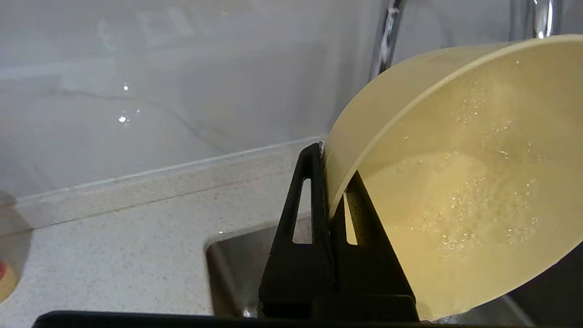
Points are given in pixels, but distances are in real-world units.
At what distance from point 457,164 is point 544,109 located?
0.043m

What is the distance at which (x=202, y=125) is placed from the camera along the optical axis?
0.433 m

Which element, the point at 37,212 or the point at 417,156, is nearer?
the point at 417,156

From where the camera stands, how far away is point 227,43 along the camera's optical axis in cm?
37.8

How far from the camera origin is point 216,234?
403 millimetres

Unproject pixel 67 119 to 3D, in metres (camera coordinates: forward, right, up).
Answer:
(0.374, -0.289, 0.061)

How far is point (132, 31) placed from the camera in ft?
1.111

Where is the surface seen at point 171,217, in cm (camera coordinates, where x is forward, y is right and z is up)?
(42.7, -17.6, -7.4)

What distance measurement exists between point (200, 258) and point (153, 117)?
0.661 feet

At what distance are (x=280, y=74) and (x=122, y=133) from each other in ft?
0.768

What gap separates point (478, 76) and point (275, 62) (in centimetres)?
32.0

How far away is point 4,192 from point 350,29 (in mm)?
527

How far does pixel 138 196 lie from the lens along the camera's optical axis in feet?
1.454

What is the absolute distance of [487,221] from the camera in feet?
0.490

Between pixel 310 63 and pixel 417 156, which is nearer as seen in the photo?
pixel 417 156

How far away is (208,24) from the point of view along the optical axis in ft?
1.171

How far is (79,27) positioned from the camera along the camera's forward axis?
1.057 feet

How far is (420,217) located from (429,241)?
13 millimetres

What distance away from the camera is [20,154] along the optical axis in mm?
381

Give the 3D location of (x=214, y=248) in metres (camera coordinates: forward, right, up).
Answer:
(0.392, -0.105, -0.108)
